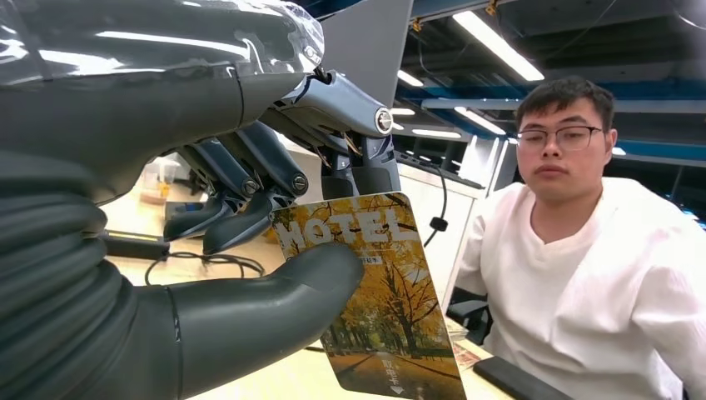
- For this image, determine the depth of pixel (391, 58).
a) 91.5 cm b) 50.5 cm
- b
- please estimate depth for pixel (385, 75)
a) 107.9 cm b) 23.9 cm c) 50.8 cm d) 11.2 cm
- c
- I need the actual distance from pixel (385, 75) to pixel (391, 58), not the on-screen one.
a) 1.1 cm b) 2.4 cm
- b
